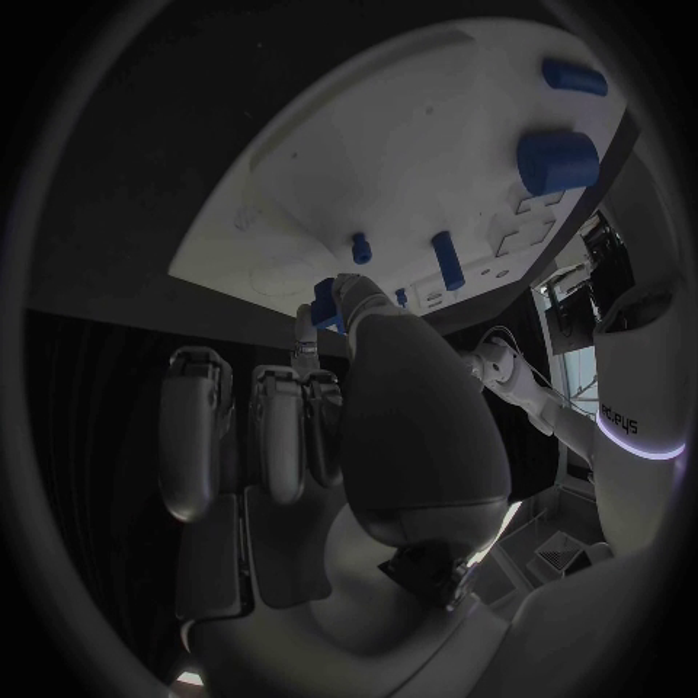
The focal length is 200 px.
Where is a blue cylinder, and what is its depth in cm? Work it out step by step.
Pixel: (451, 272)
Edges: (439, 233), (457, 288)
Apparent size = √((457 − 439)² + (288 − 233)²) = 58 px
Physical size ≈ 3.9 cm
Depth = focal length × physical size ÷ apparent size = 200 × 3.9 ÷ 58 = 13.4 cm
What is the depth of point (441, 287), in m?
0.259
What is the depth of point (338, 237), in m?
0.126
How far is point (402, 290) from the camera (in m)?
0.259
